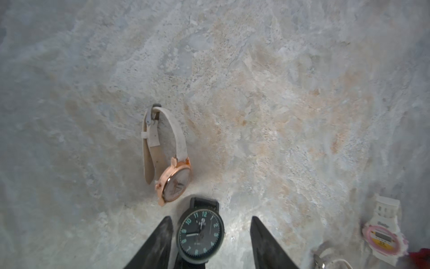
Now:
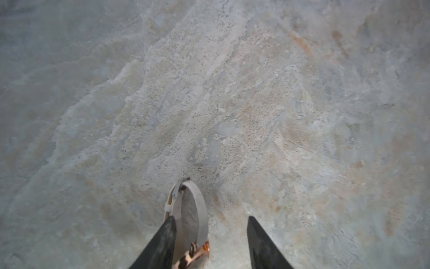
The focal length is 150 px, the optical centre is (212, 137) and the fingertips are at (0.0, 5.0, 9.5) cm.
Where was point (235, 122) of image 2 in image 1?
[207, 37]
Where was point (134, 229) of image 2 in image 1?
[103, 128]
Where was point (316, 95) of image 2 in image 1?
[284, 23]
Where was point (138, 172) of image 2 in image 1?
[105, 73]
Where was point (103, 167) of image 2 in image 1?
[66, 63]
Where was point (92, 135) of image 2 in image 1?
[50, 27]
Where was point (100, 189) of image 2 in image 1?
[64, 85]
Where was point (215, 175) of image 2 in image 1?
[186, 86]
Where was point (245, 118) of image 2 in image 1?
[216, 35]
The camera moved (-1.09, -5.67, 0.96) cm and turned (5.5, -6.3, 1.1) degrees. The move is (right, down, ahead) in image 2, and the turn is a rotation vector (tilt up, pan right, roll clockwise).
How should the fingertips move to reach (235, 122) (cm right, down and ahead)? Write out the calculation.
Same point in image 1: (207, 37)
Lens distortion: small, but non-square pixels can throw off triangulation
Depth by eye ≈ 12.8 cm
Right of the camera = (x - centre x) · depth / focal length = (235 - 212) · 12.8 / 150 = 2.0 cm
Down from the camera = (y - centre y) · depth / focal length = (122 - 137) · 12.8 / 150 = -1.3 cm
From the fingertips = (right, down, depth) - fingertips = (2.0, -1.3, 12.8) - (0.0, 5.0, 9.5) = (2.0, -6.3, 3.3) cm
Between the fingers? no
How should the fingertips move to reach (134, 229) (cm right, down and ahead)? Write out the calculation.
Same point in image 1: (103, 128)
Lens distortion: small, but non-square pixels can throw off triangulation
Depth by eye ≈ 11.0 cm
Right of the camera ≈ -5.7 cm
Down from the camera ≈ 6.3 cm
From the fingertips = (right, down, depth) - fingertips = (-5.7, 6.3, 11.0) - (0.0, 5.0, 9.5) = (-5.7, 1.3, 1.5) cm
Between the fingers? no
